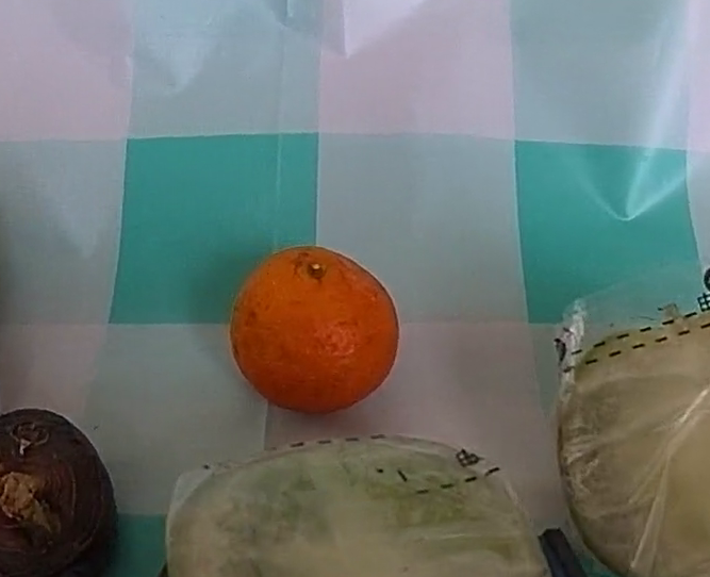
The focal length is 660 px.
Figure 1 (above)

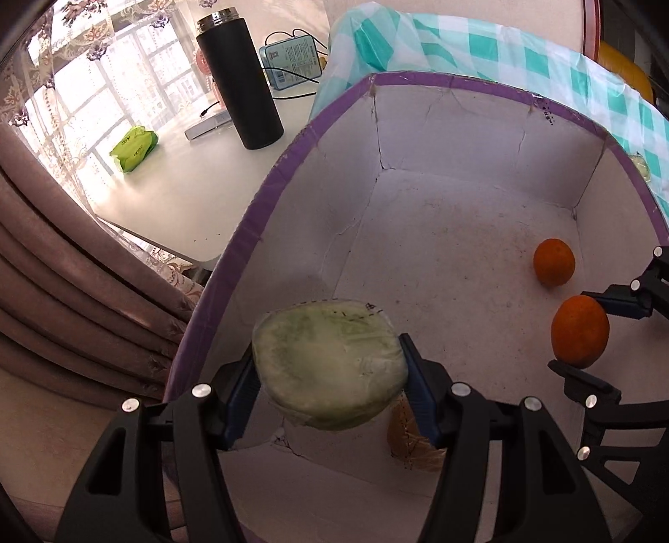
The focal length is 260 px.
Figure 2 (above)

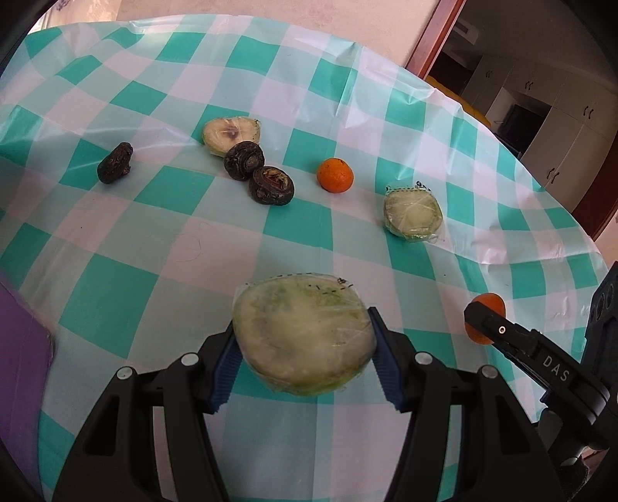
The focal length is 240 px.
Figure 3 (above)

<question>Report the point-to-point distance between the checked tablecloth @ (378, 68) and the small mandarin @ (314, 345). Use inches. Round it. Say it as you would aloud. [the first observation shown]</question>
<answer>Four inches.</answer>
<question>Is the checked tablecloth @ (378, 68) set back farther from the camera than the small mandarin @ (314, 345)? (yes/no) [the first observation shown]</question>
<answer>Yes.</answer>
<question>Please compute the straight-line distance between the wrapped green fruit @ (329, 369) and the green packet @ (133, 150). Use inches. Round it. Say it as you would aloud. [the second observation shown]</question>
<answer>Twenty-eight inches.</answer>
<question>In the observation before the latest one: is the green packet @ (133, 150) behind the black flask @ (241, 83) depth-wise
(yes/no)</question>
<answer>Yes.</answer>
